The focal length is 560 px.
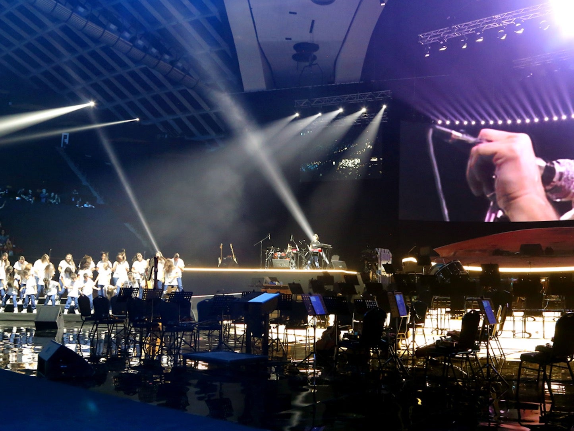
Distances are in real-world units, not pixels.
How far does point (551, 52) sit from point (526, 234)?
5.08m

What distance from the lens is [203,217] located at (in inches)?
877

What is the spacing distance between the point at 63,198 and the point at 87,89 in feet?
13.8

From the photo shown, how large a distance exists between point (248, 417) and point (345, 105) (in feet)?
49.1

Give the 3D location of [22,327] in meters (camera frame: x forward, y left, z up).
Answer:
(12.41, 5.50, -2.35)

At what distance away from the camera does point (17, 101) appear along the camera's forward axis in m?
21.2

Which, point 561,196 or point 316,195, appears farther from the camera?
point 316,195

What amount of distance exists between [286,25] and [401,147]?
202 inches

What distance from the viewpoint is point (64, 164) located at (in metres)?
23.1

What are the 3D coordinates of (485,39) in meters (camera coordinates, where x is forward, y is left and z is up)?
(15.12, -5.49, 4.87)

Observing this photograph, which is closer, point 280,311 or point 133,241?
point 280,311

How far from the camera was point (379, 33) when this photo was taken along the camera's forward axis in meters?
17.1

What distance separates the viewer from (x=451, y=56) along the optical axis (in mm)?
16462

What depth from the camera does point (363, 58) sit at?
57.6 feet

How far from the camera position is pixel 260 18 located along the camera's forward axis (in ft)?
55.7

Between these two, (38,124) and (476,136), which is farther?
(38,124)

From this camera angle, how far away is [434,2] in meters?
15.2

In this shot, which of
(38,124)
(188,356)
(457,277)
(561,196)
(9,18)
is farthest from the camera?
(38,124)

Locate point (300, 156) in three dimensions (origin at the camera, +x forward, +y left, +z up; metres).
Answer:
(20.22, -0.49, 2.10)

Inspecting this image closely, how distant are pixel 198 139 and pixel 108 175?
148 inches

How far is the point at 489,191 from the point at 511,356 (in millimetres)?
8741

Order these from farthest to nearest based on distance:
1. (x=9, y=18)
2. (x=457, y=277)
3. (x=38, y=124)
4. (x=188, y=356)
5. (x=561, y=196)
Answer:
(x=38, y=124) → (x=9, y=18) → (x=561, y=196) → (x=457, y=277) → (x=188, y=356)

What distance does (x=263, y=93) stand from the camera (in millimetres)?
19819
